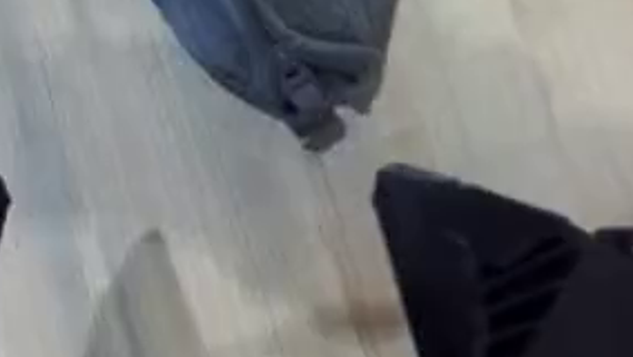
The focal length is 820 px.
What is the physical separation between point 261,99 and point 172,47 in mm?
69

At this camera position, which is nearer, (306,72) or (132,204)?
(306,72)

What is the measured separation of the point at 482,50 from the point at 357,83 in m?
0.056

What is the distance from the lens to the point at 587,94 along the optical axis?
1.040 ft

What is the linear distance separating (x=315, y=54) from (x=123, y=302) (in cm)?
13.3

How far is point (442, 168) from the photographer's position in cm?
32.0

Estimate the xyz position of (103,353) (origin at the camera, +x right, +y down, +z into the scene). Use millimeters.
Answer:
(-86, 71, 326)

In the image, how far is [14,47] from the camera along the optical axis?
33.0cm

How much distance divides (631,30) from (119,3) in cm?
19.6

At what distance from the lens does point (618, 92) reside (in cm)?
31.7

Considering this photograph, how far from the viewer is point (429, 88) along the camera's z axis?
320mm

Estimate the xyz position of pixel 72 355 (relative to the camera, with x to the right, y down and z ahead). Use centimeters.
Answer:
(-10.0, 7.3, 32.6)

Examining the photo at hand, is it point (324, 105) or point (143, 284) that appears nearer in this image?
point (324, 105)

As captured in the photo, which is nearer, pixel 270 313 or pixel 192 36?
pixel 192 36

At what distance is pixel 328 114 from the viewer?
30.3 centimetres

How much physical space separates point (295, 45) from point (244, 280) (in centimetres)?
10.6

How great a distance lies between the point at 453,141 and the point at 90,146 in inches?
5.66

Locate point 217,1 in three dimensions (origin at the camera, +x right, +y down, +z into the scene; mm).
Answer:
(-31, -56, 255)

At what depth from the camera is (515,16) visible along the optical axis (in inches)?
12.55

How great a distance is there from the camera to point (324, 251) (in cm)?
32.2

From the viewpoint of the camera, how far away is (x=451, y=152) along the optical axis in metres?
0.320
